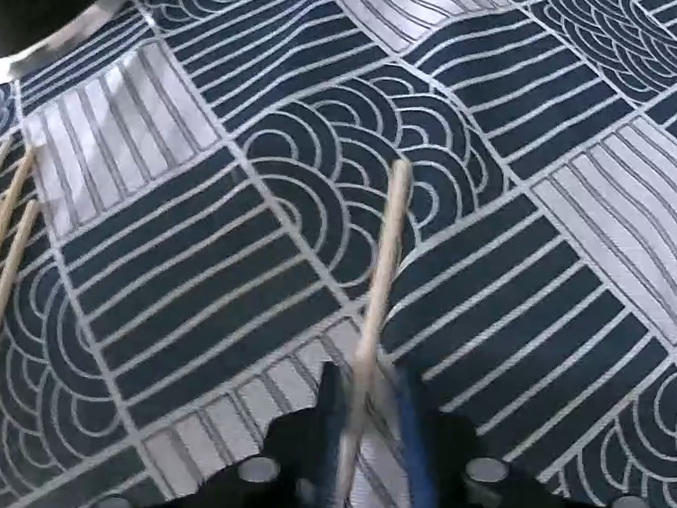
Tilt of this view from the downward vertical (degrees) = 24
